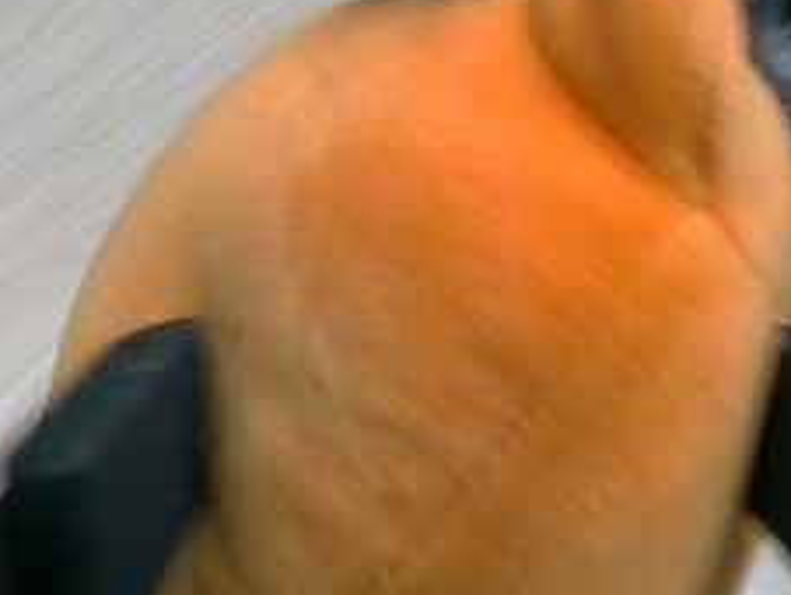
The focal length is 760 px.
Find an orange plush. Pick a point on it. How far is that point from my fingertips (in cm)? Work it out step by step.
Where the fingertips would meet: at (467, 366), depth ≈ 11.4 cm
Orange plush: at (467, 218), depth ≈ 7.7 cm
Forward = object depth - fingertip depth = 7.7 - 11.4 = -3.7 cm
Right of the fingertips ≈ -0.3 cm
Down from the fingertips ≈ -1.7 cm
Distance = sqrt(forward^2 + right^2 + down^2) = sqrt((-3.7)^2 + (-0.3)^2 + (-1.7)^2) = 4.1 cm
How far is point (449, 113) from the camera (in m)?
0.080
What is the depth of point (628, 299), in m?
0.075
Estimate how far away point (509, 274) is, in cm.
7.6
